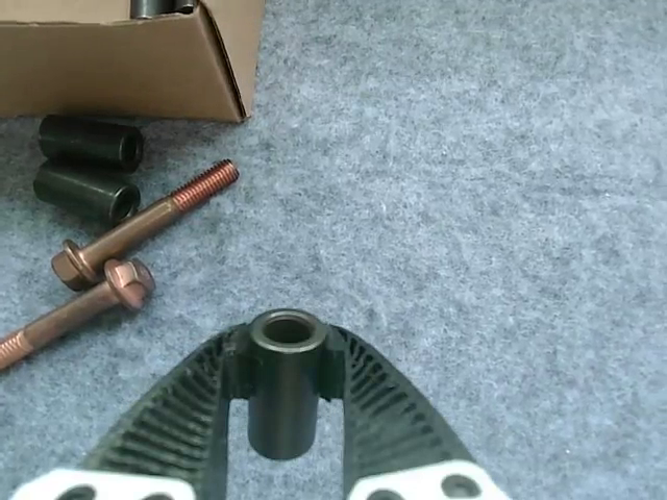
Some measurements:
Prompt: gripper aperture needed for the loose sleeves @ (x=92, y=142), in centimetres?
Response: 1.6 centimetres.

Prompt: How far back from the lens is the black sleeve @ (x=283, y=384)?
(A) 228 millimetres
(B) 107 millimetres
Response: (B) 107 millimetres

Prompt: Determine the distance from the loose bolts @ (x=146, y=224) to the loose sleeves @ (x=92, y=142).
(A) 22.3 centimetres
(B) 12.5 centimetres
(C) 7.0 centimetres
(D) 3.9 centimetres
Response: (D) 3.9 centimetres

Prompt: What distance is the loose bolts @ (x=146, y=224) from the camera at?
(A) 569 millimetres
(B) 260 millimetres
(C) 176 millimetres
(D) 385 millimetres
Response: (C) 176 millimetres

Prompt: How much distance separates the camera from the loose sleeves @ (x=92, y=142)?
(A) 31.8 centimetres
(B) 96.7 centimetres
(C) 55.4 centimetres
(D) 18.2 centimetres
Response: (D) 18.2 centimetres

